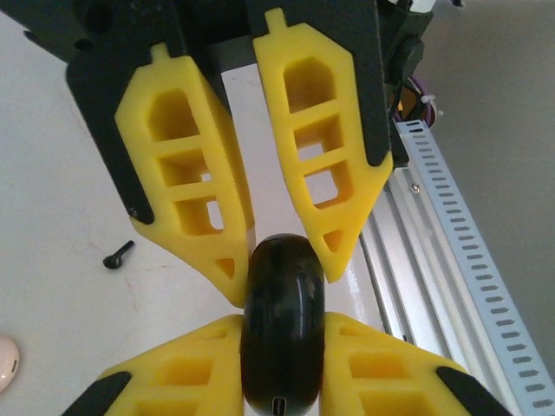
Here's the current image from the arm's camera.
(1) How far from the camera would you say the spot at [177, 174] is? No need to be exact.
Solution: approx. 85 mm
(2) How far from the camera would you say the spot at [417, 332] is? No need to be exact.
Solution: approx. 305 mm
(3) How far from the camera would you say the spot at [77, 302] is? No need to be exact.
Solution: approx. 296 mm
